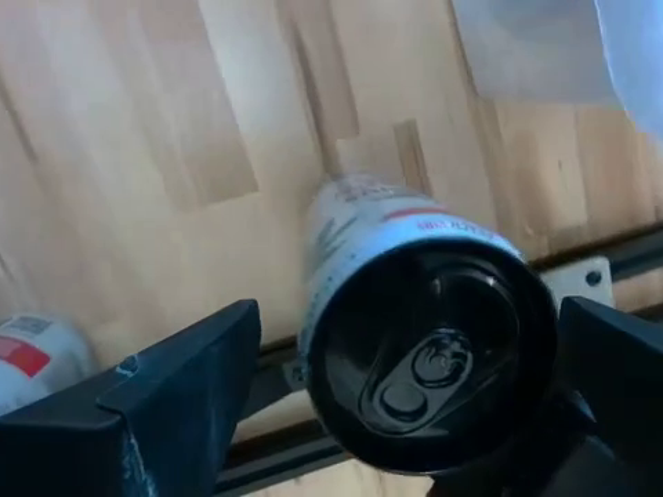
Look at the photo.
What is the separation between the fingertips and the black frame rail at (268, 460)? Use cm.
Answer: The gap from the gripper tips to the black frame rail at (268, 460) is around 18.4 cm.
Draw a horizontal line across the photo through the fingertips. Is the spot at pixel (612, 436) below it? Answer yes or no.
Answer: Yes.
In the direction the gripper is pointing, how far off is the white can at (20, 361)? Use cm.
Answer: In the pointing direction, the distance still to close between the jaws and the white can at (20, 361) is 6.4 cm.
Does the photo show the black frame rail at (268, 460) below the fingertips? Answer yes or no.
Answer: Yes.
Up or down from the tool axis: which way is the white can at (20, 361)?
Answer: In the gripper's own frame, pointing straight at the white can at (20, 361) requires the gripper to move down.
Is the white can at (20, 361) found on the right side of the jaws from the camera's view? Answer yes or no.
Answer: No.
